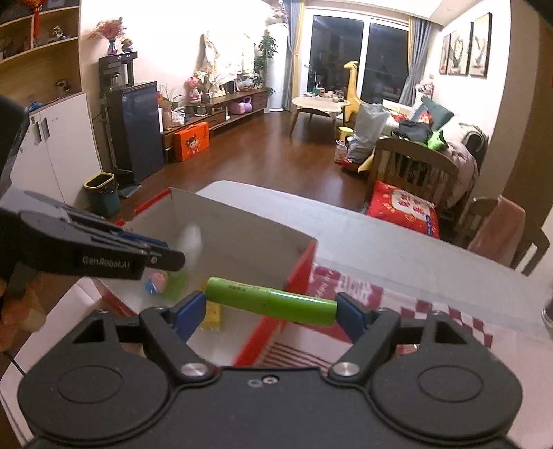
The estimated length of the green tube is 7.1 cm.
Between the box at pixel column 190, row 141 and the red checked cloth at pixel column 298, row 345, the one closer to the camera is the red checked cloth.
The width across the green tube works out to 1.5 cm.
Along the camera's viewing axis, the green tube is 13.0 cm out.
